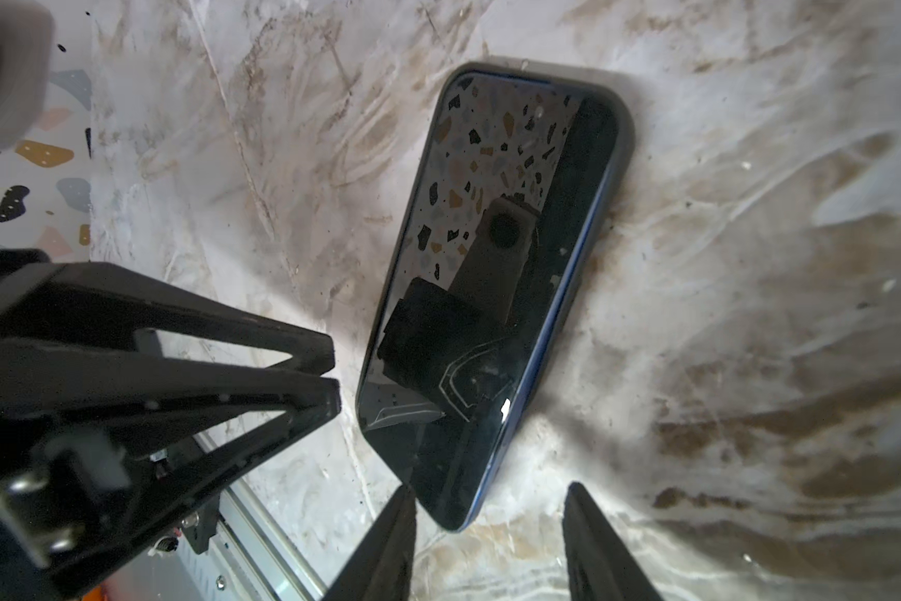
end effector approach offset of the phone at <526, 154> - 5.5 cm.
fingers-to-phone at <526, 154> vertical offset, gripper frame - 7.7 cm up.
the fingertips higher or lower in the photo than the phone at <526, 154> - Lower.
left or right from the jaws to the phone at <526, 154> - Right.
